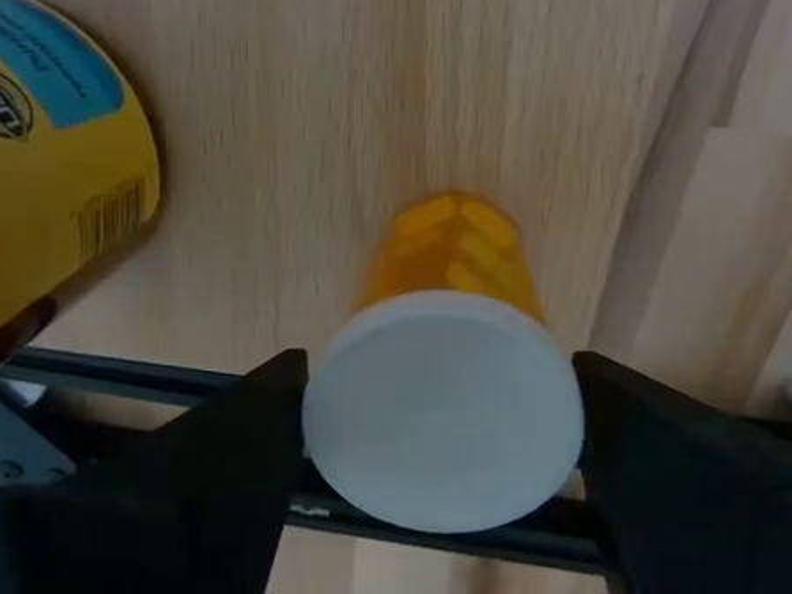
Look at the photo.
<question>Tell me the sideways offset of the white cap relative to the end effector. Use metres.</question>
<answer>Best guess: 0.003 m left.</answer>
